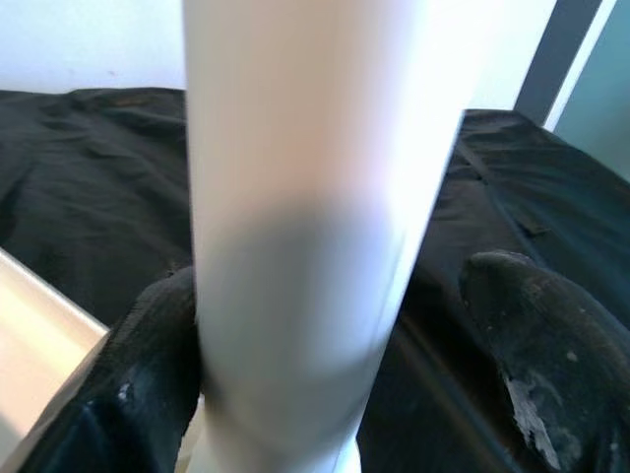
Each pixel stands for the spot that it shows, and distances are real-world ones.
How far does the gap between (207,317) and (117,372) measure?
0.015m

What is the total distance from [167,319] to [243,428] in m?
0.026

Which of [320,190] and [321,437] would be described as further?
[321,437]

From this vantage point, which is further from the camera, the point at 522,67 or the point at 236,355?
the point at 522,67

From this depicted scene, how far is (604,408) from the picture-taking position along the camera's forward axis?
5.8 centimetres

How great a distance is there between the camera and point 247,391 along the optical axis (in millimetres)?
69

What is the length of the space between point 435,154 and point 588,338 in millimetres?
39

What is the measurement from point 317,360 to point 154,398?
0.086 feet

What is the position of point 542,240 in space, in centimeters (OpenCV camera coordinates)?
(16.2, 0.7, 28.0)

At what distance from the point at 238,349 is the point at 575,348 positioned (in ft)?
0.179

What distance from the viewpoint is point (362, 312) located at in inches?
2.42

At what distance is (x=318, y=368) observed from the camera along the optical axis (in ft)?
0.210

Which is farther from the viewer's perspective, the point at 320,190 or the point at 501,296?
the point at 501,296

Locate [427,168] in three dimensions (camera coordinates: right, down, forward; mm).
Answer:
(16, -9, 55)

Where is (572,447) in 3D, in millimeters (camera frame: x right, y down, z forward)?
(41, 35, 63)

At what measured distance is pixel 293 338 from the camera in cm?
6.0

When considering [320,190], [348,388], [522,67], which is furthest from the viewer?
[522,67]

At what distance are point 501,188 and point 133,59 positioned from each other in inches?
16.65

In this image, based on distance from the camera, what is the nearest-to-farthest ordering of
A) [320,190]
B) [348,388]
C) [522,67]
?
1. [320,190]
2. [348,388]
3. [522,67]

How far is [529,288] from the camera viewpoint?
0.242 feet

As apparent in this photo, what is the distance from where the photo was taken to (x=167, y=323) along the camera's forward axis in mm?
66

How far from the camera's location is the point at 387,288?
0.062m

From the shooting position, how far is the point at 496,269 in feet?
0.274
